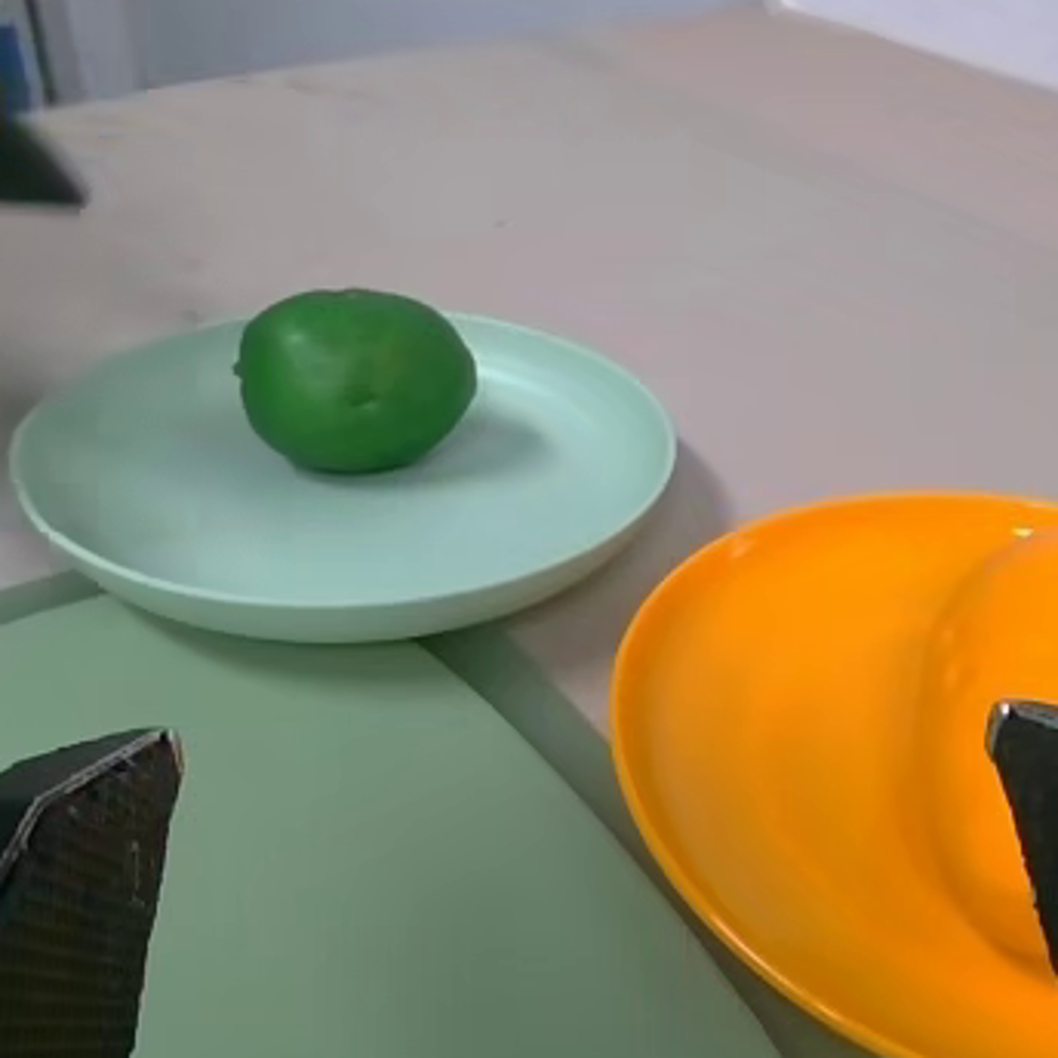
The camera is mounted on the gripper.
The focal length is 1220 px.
will need to grip the green lime at <358, 379>, how wide is it
Measure in meters. Return JSON.
Answer:
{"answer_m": 0.069}
